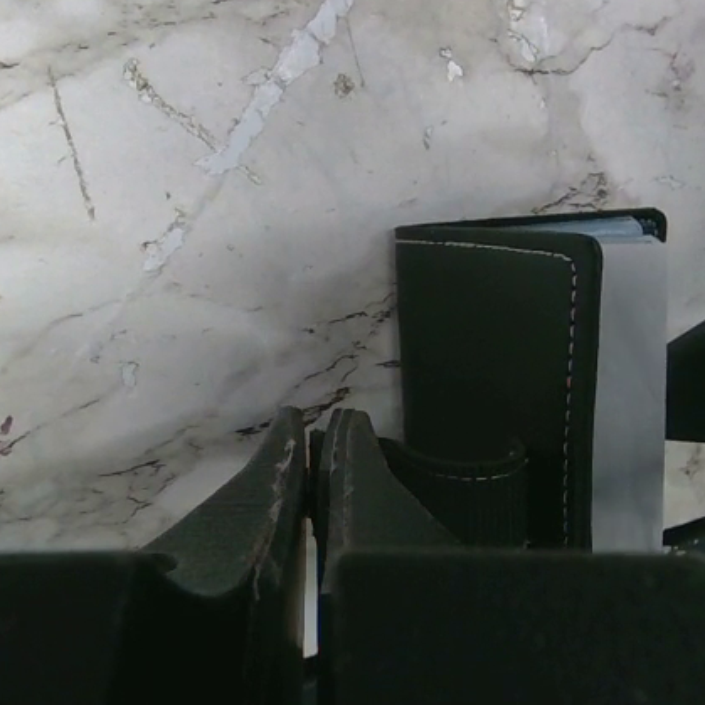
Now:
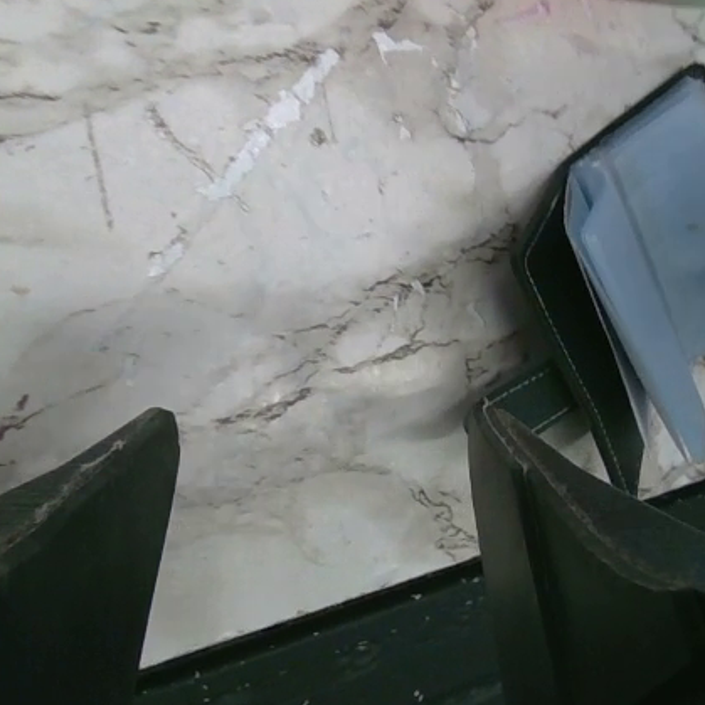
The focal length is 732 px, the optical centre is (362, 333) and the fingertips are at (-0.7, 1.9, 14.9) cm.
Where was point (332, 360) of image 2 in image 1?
[374, 354]
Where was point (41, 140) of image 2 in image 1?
out of view
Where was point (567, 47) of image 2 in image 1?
out of view
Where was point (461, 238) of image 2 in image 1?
[532, 195]
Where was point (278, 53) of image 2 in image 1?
out of view
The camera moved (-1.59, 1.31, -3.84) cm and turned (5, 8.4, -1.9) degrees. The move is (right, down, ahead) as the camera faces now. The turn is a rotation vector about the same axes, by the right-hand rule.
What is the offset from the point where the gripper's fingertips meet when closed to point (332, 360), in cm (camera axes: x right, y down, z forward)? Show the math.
In image 1: (374, 354)
Lens distortion: small
With the camera's turn undone = (374, 354) rotated by (-5, -8.4, 1.9) degrees = (264, 417)
Shift in x = 264 − 332 = -68 px
Pixels from centre = 264 − 362 = -98 px
Depth = (focal length × move right − pixels from centre × move ahead) ÷ shift = (732 × (-1.59) − (-98) × (-3.84)) ÷ (-68) = (-1163.88 − 376.32) ÷ (-68) = -1540.2 ÷ (-68) = 22.7 cm
Right of the camera = (x − centre x) × depth ÷ focal length = (332 − 362) × 22.7 ÷ 732 = -0.9 cm
Down from the camera = (y − centre y) × depth ÷ focal length = (360 − 333) × 22.7 ÷ 732 = 0.8 cm
Offset = (right, down, depth) − fingertips = (-0.9, 0.8, 22.7) − (-0.7, 1.9, 14.9) = (-0.2, -1.1, 7.8) cm
Between the fingers? no
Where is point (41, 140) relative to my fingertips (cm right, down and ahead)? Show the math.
In image 1: out of view, so can't triangulate
Depth by eye ≈ 17.9 cm
Right of the camera = (x − centre x) × depth ÷ focal length = (41 − 362) × 17.9 ÷ 732 = -7.8 cm
Down from the camera = (y − centre y) × depth ÷ focal length = (140 − 333) × 17.9 ÷ 732 = -4.7 cm
Offset = (right, down, depth) − fingertips = (-7.8, -4.7, 17.9) − (-0.7, 1.9, 14.9) = (-7.1, -6.6, 3.0) cm
Between the fingers? no
